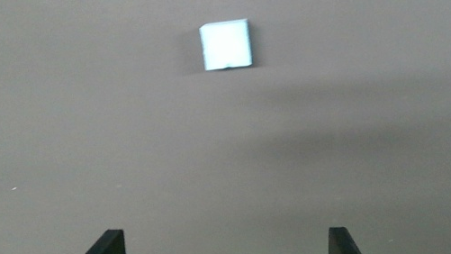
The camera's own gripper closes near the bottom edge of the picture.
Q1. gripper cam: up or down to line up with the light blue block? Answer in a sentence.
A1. Shift up.

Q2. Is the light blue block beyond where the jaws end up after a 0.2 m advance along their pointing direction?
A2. yep

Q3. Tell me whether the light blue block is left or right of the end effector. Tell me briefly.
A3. Left, judging by the image.

